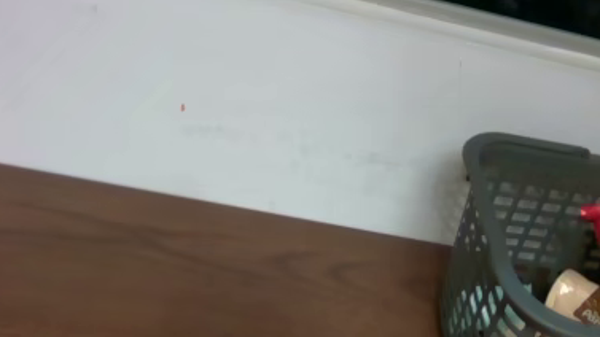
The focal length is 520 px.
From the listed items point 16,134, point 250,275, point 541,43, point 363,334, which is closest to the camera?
point 541,43

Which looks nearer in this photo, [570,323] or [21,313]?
[570,323]

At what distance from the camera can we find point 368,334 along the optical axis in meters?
0.696

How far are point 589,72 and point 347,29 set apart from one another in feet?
1.057

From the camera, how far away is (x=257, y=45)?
0.698m

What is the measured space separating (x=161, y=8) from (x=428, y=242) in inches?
20.89

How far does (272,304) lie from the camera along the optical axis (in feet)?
2.366

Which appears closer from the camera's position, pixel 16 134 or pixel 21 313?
pixel 21 313

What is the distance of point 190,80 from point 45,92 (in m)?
0.216

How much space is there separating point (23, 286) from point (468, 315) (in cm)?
55.9

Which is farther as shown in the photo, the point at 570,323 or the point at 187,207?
the point at 187,207

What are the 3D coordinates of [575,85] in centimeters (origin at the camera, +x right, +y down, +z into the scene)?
(36.7, -11.3, 65.0)

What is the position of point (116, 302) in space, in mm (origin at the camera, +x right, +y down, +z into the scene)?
(-233, 175, 701)

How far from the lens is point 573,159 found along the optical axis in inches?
24.29

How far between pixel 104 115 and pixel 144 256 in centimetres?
21.4

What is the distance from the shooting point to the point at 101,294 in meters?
0.708

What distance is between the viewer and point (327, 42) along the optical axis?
0.679m

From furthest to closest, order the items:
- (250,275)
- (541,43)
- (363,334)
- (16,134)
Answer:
1. (16,134)
2. (250,275)
3. (363,334)
4. (541,43)

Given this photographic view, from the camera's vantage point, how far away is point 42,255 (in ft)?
2.464

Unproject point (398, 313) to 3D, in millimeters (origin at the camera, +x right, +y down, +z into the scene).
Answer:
(144, 212, 729)

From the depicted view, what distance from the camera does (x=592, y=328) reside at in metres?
0.394

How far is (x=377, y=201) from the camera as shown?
2.686 feet
